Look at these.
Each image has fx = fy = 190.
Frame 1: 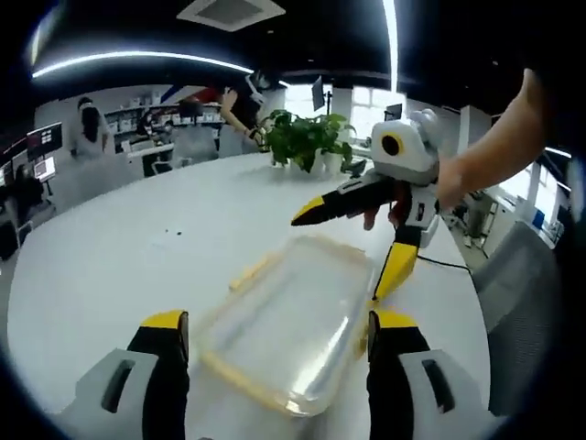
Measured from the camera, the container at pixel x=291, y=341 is 175 mm away.
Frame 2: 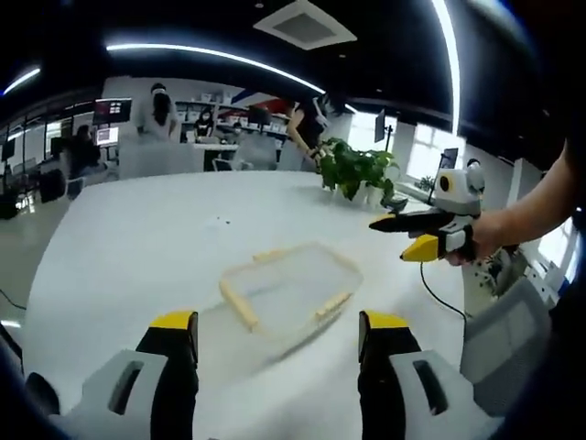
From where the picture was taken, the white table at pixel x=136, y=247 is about 301 mm away.
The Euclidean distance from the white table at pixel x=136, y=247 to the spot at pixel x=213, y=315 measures 232 mm.
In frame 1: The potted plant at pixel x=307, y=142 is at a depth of 653 mm.
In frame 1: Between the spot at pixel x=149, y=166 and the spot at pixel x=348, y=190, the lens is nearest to the spot at pixel x=348, y=190.
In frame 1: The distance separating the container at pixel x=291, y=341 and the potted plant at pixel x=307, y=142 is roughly 631 mm.
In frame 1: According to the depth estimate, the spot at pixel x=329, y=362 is 153 mm from the camera.
